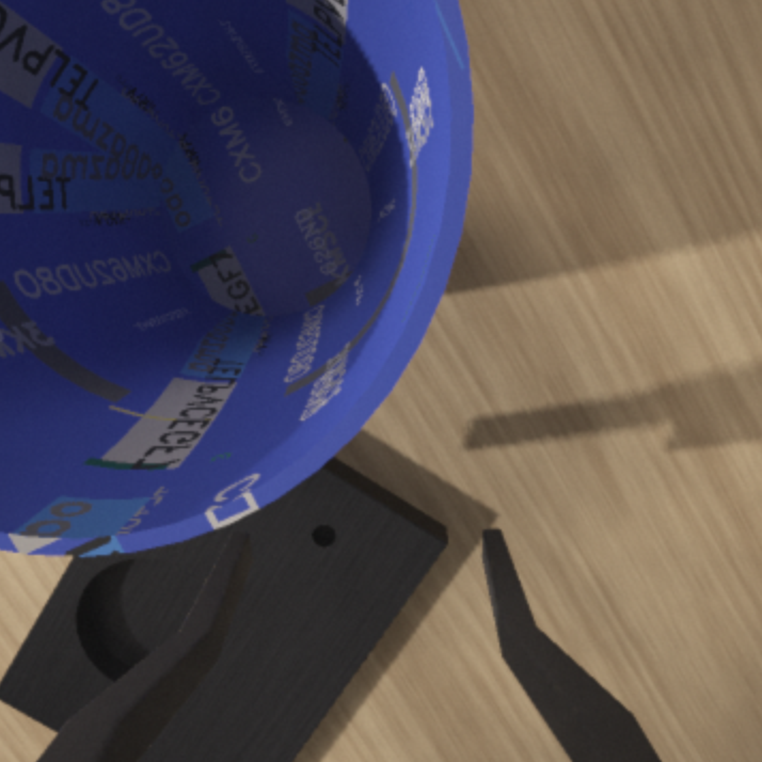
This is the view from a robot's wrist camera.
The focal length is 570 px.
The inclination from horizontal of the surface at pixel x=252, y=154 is 0 degrees.
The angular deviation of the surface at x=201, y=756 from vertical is 90 degrees.
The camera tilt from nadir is 13 degrees.
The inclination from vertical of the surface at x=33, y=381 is 8 degrees.
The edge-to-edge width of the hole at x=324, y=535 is 7 millimeters.
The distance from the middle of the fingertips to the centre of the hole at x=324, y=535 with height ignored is 20 millimeters.
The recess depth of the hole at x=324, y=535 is 6 millimeters.
